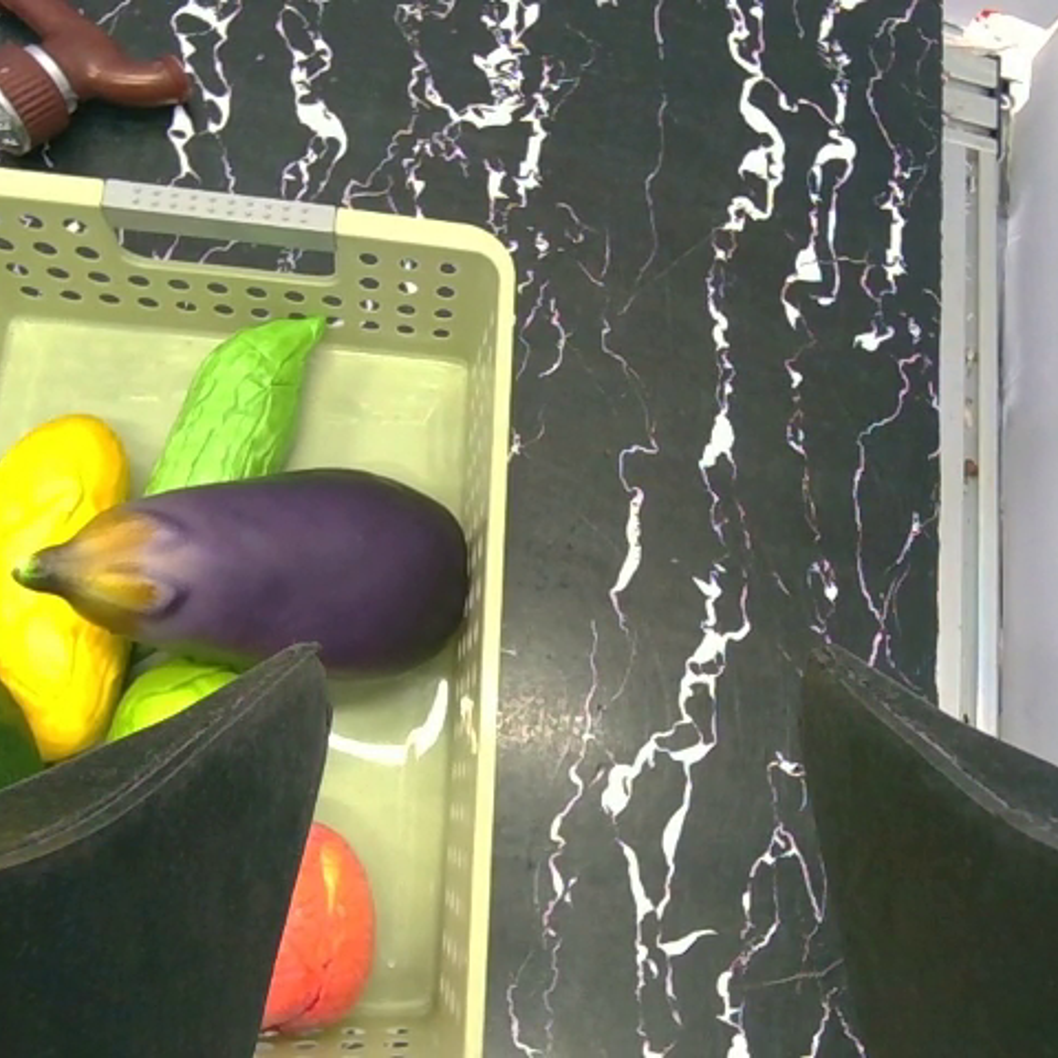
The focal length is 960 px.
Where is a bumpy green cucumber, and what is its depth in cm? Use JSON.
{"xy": [230, 435], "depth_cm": 35.1}
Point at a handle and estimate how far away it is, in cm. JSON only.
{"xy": [146, 208], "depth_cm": 32.8}
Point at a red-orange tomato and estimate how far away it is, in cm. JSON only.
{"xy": [327, 948], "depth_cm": 30.1}
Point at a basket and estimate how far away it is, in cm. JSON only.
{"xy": [29, 325], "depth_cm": 39.1}
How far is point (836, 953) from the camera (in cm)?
38.7
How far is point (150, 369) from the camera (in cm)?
39.5
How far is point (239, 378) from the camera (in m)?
0.359
